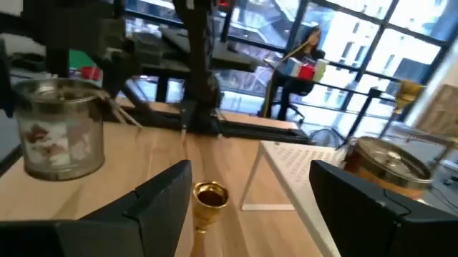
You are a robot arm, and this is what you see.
Getting the TCP in line with the gold cup seen at [210, 193] takes 1.2 in left and 2.9 in down.
In the pointing direction, the distance still to close between the jaws and the gold cup seen at [210, 193] is 3.1 in.
